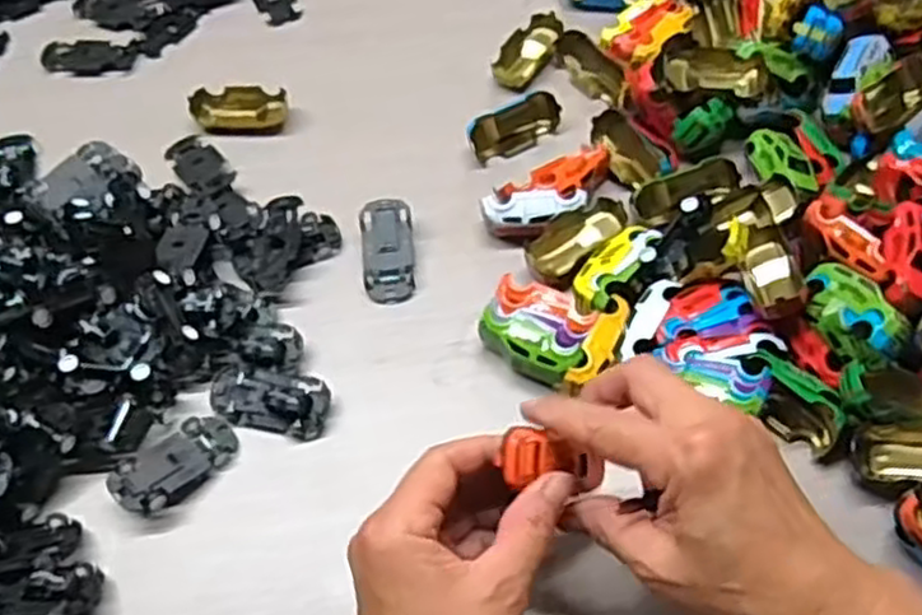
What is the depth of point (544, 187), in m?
0.518
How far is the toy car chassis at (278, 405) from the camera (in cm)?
47.1
